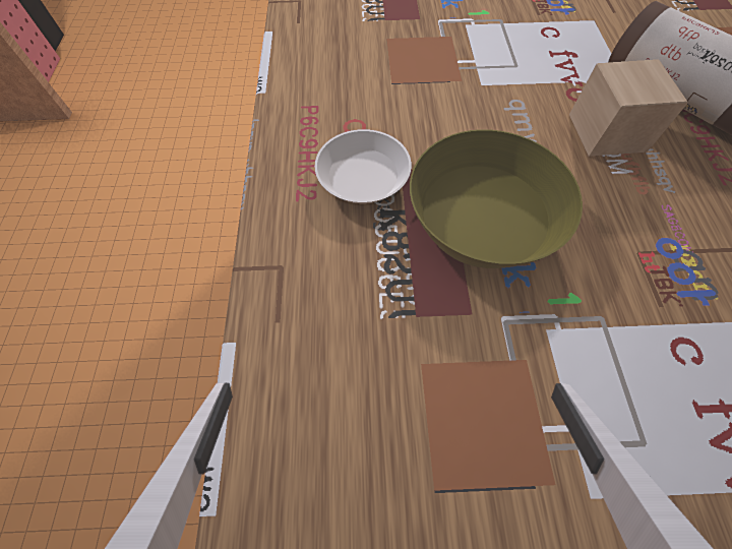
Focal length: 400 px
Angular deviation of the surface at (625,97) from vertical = 90°
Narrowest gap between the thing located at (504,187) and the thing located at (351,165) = 0.4 in
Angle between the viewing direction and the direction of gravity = 28°
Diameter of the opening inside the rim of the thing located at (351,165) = 3.0 in
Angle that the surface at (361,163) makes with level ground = 0°
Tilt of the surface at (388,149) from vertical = 37°
